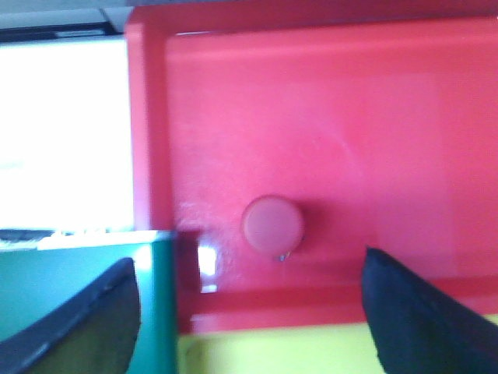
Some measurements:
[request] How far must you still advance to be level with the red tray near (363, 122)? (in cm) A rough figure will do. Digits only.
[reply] 21
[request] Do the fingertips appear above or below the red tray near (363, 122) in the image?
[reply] below
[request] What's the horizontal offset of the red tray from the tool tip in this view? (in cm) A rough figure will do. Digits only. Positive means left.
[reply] -9
